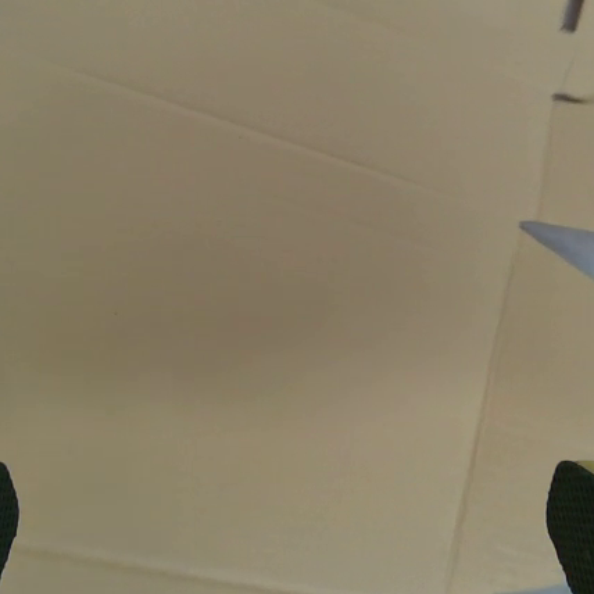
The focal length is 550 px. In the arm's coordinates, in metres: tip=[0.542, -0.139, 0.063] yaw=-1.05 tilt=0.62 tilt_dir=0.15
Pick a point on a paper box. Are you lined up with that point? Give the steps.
Paper box: pixel (189, 261)
Where the gripper would land, going straight down: (240, 452)
Gap right in the image: about -0.012 m
Gap up in the image: about 0.045 m
Image right, in the arm's axes = (cos(yaw), sin(yaw)) = (cos(-1.05), sin(-1.05)) = (0.498, -0.867)
Image up, in the arm's axes = (-sin(yaw), cos(yaw)) = (0.867, 0.498)
Move = gap right * image right + gap up * image up = -0.012 * (0.498, -0.867) + 0.045 * (0.867, 0.498) = (0.033, 0.033) m
New position = tip + move = (0.542, -0.139) + (0.033, 0.033) = (0.575, -0.106) m
Distance to move = sqrt(0.033^2 + 0.033^2) = 0.047 m
Lined up (within 0.02 m)? 0.047 >= 0.02, so no
